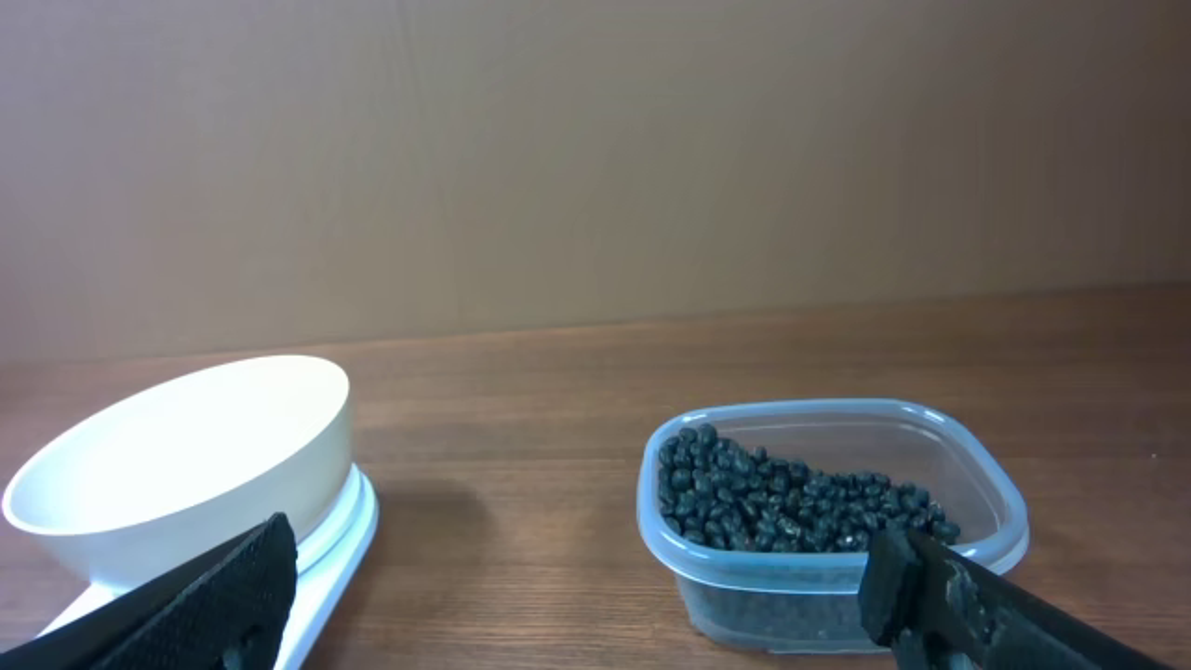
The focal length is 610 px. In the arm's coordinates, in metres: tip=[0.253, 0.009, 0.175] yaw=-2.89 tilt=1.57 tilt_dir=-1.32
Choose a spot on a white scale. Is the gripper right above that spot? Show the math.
White scale: at (332, 548)
Spot straight below the gripper: below the picture
Error right in the picture ≈ -0.167 m
Error up in the picture ≈ 0.186 m
Picture right, in the arm's axes = (cos(yaw), sin(yaw)) = (cos(-2.89), sin(-2.89)) = (-0.969, -0.249)
Picture up, in the arm's axes = (-sin(yaw), cos(yaw)) = (0.249, -0.969)
Move = error right · picture right + error up · picture up = -0.167 · (-0.969, -0.249) + 0.186 · (0.249, -0.969) = (0.208, -0.139) m
Goal = tip + move = (0.253, 0.009) + (0.208, -0.139) = (0.461, -0.130) m
Length of the move = √(0.208² + (-0.139)²) = 0.250 m
Lined up (within 0.02 m)? 0.250 ≥ 0.02, so no
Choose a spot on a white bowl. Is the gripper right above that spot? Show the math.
White bowl: at (213, 453)
Spot straight below the gripper: below the picture
Error right in the picture ≈ -0.271 m
Error up in the picture ≈ 0.258 m
Picture right, in the arm's axes = (cos(yaw), sin(yaw)) = (cos(-2.89), sin(-2.89)) = (-0.969, -0.249)
Picture up, in the arm's axes = (-sin(yaw), cos(yaw)) = (0.249, -0.969)
Move = error right · picture right + error up · picture up = -0.271 · (-0.969, -0.249) + 0.258 · (0.249, -0.969) = (0.327, -0.183) m
Goal = tip + move = (0.253, 0.009) + (0.327, -0.183) = (0.580, -0.174) m
Length of the move = √(0.327² + (-0.183)²) = 0.375 m
Lined up (within 0.02 m)? 0.375 ≥ 0.02, so no
